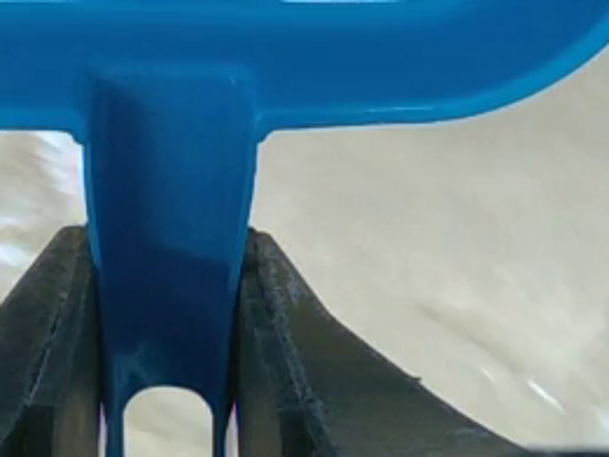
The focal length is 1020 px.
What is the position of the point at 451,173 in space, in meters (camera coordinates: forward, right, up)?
(0.253, 0.035, 0.014)

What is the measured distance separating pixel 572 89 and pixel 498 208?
3.4 cm

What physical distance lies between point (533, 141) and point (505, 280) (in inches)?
1.44

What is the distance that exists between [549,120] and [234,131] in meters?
0.143

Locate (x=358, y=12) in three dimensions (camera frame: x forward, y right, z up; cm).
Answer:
(13.6, 0.7, 2.9)

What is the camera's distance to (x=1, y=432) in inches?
3.05

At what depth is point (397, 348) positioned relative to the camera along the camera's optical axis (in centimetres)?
27.0

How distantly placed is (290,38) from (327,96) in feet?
0.044

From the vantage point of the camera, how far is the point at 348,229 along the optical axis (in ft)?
0.847

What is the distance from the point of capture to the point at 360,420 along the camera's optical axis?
3.38 inches

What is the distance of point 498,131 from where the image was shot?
0.249 meters

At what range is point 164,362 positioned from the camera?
0.431ft

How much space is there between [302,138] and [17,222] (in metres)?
0.077

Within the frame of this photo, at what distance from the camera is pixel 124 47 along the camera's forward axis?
127mm

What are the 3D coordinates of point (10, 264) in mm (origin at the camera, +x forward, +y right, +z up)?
(261, -78, -10)

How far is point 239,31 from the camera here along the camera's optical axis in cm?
13.3

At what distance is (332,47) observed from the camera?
130 mm
